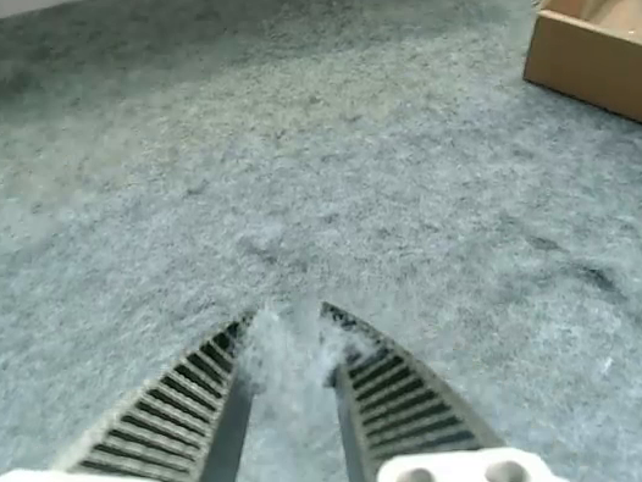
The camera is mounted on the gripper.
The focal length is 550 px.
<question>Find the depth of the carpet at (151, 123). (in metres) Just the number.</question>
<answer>0.303</answer>
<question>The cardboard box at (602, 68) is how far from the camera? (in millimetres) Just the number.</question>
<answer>282</answer>
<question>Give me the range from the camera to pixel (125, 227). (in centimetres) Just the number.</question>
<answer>25.6</answer>
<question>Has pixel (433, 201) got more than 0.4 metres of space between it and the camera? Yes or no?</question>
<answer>No.</answer>
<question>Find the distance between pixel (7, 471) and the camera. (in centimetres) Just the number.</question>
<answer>18.7</answer>
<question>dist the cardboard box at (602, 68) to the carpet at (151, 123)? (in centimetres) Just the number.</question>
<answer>23.6</answer>
